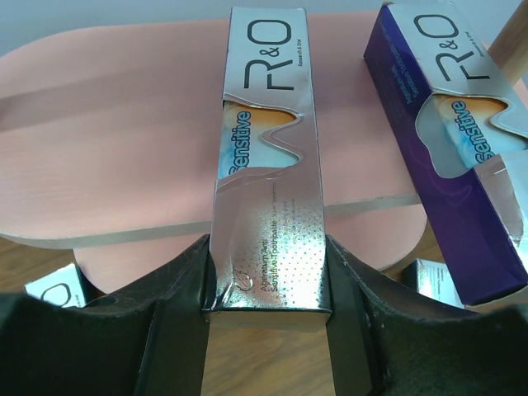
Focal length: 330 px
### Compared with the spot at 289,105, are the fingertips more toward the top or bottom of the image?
Bottom.

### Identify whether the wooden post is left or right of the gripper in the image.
Right.

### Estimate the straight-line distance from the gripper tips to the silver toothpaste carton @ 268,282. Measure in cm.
About 3.2 cm.

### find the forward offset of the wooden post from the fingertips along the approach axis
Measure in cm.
About 13.3 cm.

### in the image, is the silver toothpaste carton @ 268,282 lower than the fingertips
Yes.

